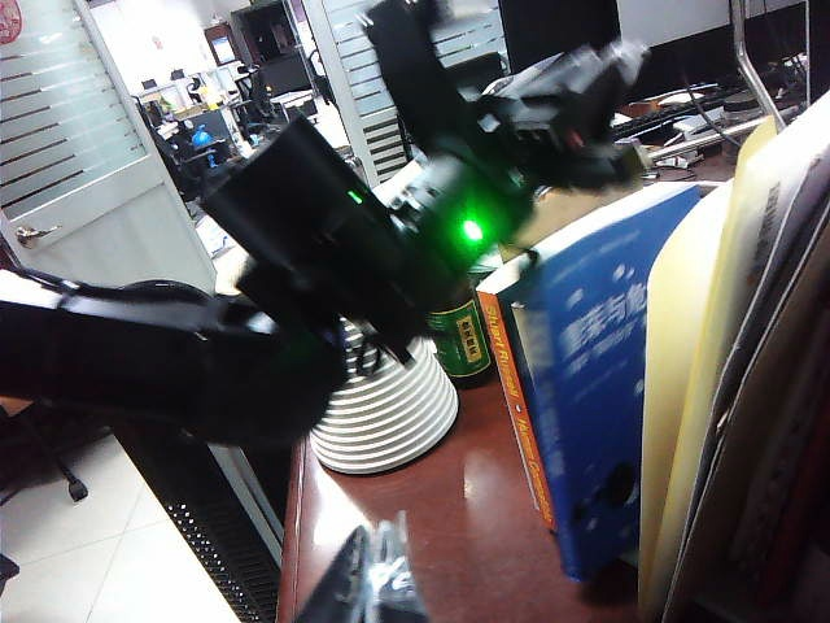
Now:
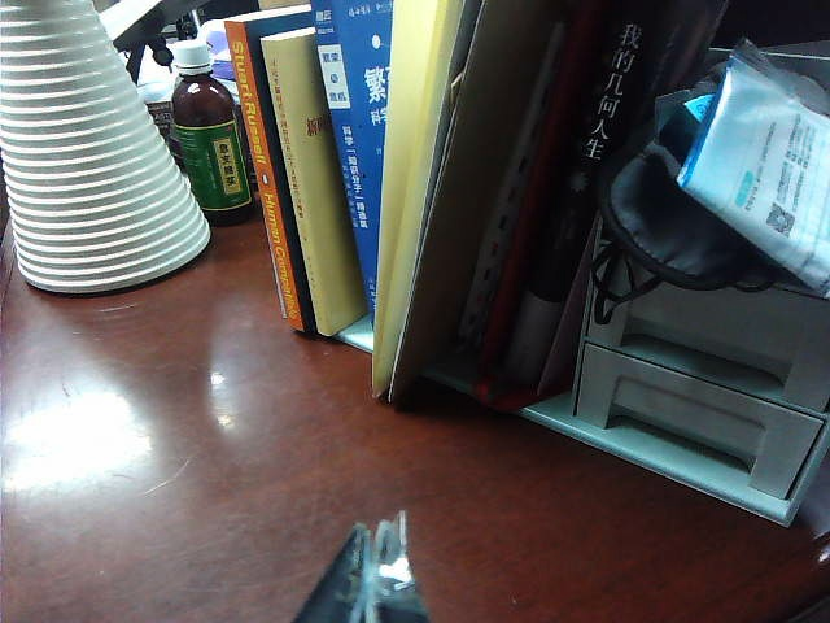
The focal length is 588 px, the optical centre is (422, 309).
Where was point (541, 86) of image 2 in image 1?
[812, 361]
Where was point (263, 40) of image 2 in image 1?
[514, 307]
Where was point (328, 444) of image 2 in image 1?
out of view
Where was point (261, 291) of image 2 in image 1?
[509, 470]
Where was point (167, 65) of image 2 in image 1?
hidden
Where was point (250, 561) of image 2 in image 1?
out of view
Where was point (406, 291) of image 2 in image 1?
[674, 557]
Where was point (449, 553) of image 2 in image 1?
out of view
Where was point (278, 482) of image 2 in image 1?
out of view
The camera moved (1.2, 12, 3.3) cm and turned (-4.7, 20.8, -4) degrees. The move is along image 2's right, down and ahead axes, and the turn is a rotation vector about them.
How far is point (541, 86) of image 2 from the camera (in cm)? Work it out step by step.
Match in image 1: (812, 361)
Lens distortion: small
Corrected for the turn = (812, 361) rotated by (4.7, -20.8, 4) degrees = (552, 324)
Disparity in y = 324 − 86 = 238 px
Pixels from centre = 324 − 309 = 15 px
Depth = (focal length × move down − pixels from centre × move ahead) / disparity = (588 × 12 − 15 × 3.3) / 238 = (7056 − 49.5) / 238 = 7006.5 / 238 = 29.4 cm
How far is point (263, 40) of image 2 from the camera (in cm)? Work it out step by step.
Match in image 1: (514, 307)
Lens distortion: small
Corrected for the turn = (514, 307) rotated by (4.7, -20.8, 4) degrees = (300, 257)
Disparity in y = 257 − 40 = 217 px
Pixels from centre = 257 − 309 = -52 px
Depth = (focal length × move down − pixels from centre × move ahead) / disparity = (588 × 12 − (-52) × 3.3) / 217 = (7056 − (-171.6)) / 217 = 7227.6 / 217 = 33.3 cm
